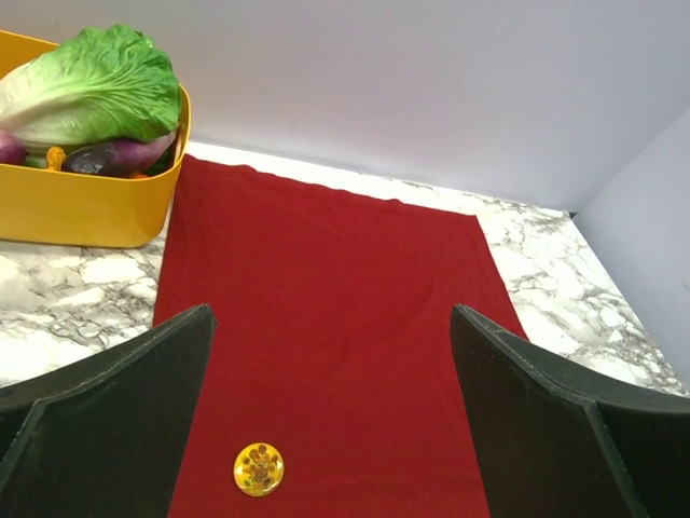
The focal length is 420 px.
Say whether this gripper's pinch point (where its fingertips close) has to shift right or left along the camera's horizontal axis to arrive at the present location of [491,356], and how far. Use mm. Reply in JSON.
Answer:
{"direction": "right", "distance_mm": 44}

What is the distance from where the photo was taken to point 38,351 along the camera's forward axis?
0.38m

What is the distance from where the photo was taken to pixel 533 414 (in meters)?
0.09

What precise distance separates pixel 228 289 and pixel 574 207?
2.580 ft

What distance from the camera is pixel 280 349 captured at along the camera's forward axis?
0.46 m

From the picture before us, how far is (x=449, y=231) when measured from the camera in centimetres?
70.9

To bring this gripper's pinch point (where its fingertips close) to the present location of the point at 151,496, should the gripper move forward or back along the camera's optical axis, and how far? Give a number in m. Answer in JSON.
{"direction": "back", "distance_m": 0.045}

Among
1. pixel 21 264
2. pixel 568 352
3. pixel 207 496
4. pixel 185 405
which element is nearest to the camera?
pixel 185 405

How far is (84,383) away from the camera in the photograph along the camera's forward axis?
3.22 inches

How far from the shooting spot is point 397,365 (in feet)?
1.64

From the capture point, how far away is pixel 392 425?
448 mm

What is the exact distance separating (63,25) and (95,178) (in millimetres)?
258

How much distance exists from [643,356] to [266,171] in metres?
0.68

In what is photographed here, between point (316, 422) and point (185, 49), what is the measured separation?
48.1cm

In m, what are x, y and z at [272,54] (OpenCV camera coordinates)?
(-0.101, -0.279, 0.560)

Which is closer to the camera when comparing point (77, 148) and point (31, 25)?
point (77, 148)

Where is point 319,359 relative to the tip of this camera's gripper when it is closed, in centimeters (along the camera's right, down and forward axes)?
(-2.5, 8.7, 31.8)

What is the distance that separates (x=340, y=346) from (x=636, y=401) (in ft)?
1.41

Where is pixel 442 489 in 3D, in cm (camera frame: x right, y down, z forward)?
(9.6, 22.7, 42.3)

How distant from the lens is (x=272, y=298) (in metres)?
0.50

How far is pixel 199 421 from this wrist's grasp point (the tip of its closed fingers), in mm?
296

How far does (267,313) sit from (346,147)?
13.42 inches

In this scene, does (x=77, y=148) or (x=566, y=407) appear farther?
(x=77, y=148)

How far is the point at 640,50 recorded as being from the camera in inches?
25.40

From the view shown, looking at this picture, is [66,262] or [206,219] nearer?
[66,262]

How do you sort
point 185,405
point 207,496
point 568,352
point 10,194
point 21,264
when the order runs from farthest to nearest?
1. point 568,352
2. point 21,264
3. point 10,194
4. point 207,496
5. point 185,405

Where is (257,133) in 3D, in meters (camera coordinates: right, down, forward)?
(-0.140, -0.201, 0.647)
